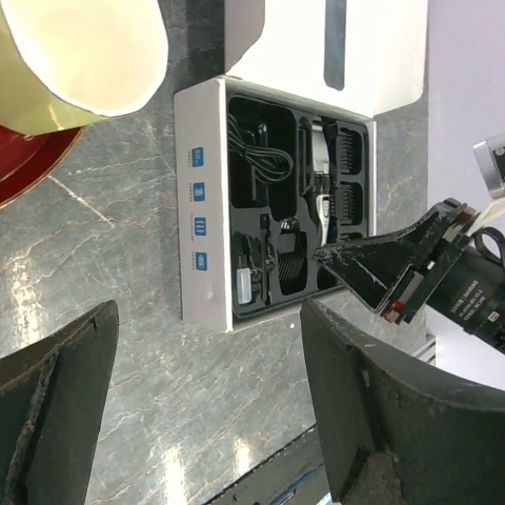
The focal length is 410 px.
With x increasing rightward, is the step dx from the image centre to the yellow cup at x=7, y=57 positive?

no

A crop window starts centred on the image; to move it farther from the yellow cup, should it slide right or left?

right

